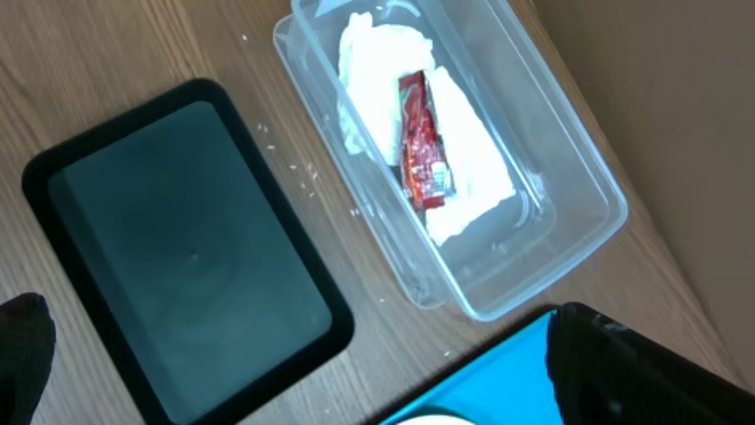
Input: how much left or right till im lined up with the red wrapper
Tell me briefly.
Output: Roughly 4.7 inches right.
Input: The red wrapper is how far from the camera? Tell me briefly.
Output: 19.6 inches or so.
